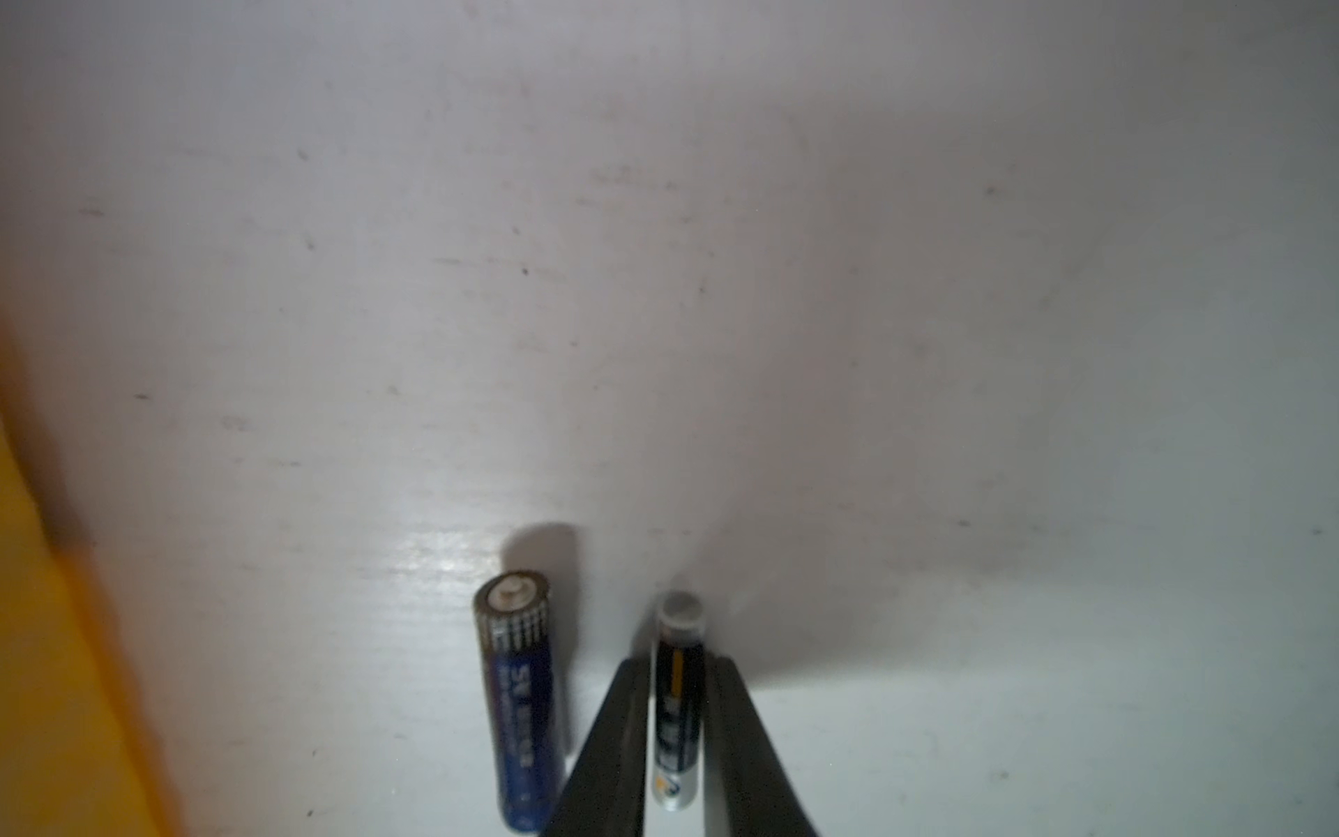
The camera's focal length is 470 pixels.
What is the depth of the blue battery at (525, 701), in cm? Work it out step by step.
Real size ≈ 1.1 cm
Opposite edges: (487, 704), (554, 699)
Size in the image = √((554 - 487)² + (704 - 699)²) = 67 px
Depth = focal length × real size / size in the image = 470 × 1.1 / 67 = 7.7 cm
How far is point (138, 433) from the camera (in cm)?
7.7
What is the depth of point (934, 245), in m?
0.07
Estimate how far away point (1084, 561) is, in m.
0.09
